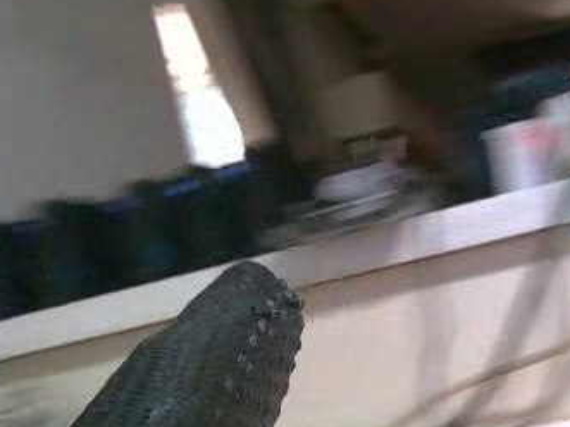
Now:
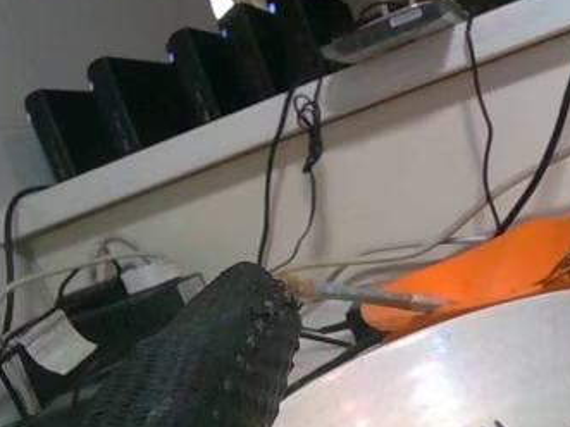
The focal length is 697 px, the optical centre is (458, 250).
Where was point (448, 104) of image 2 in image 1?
[399, 292]
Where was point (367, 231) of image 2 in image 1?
[299, 416]
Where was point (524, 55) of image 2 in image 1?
[481, 254]
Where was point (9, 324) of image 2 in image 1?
out of view
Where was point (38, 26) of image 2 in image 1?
out of view
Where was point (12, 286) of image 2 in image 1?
out of view
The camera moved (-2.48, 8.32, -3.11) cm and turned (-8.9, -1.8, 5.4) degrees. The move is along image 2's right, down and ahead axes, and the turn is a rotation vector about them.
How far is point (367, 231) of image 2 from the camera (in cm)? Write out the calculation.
In image 1: (299, 416)
Lens distortion: small
Without the rotation = (299, 416) rotated by (8.9, 1.8, -5.4) degrees = (336, 317)
Disparity in y = 317 - 231 = 86 px
Pixels from centre = 317 - 250 = 67 px
Depth = (focal length · move down - pixels from centre · move ahead) / disparity = (697 · 8.32 - 67 · (-3.11)) / 86 = (5799.04 - (-208.37)) / 86 = 6007.41 / 86 = 69.9 cm
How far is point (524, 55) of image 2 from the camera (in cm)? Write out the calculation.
In image 1: (481, 254)
Lens distortion: small
Without the rotation = (481, 254) rotated by (8.9, 1.8, -5.4) degrees = (498, 142)
Disparity in y = 142 - 55 = 87 px
Pixels from centre = 142 - 250 = -108 px
Depth = (focal length · move down - pixels from centre · move ahead) / disparity = (697 · 8.32 - (-108) · (-3.11)) / 87 = (5799.04 - 335.88) / 87 = 5463.16 / 87 = 62.8 cm
